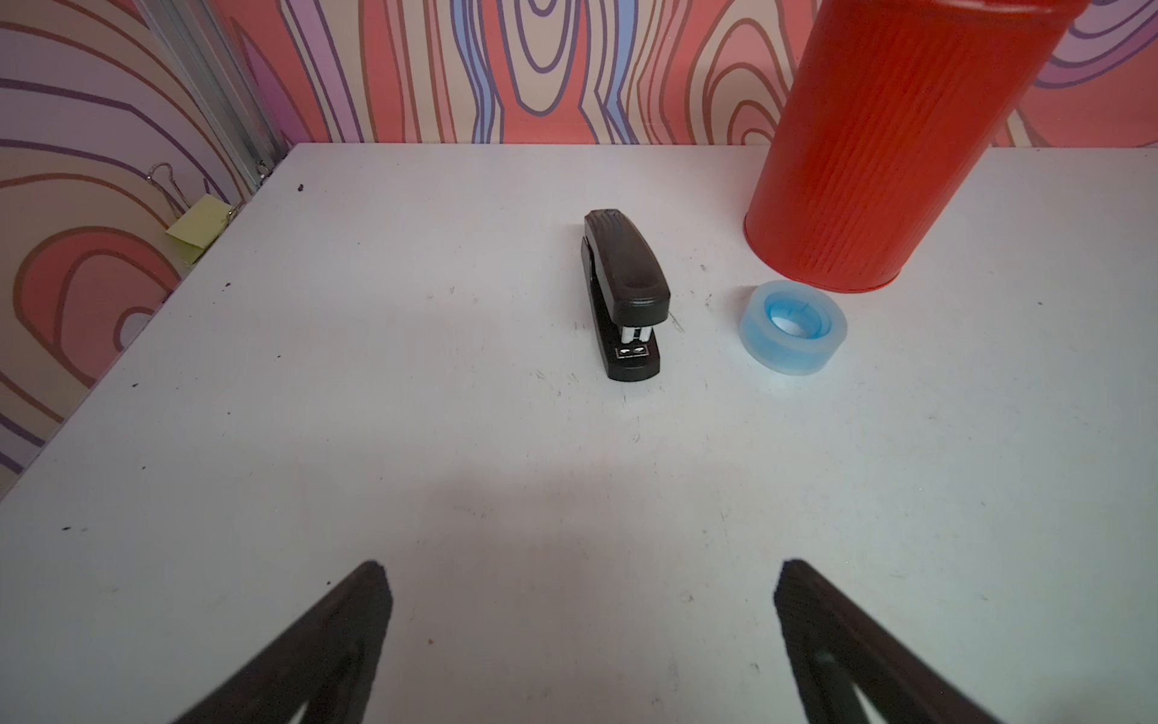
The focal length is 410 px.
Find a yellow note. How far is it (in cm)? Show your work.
Location: (198, 229)
Edges: (178, 248), (224, 202)
Size in pixels = √((224 - 178)² + (248 - 202)²) = 65 px
True size ≈ 4.7 cm
Depth = focal length · true size / size in pixels = 410 · 4.7 / 65 = 29.6 cm
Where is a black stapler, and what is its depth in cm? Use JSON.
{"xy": [627, 283], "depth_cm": 19.3}
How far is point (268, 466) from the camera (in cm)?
18.2
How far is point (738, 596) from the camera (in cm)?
15.5
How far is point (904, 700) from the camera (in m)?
0.060
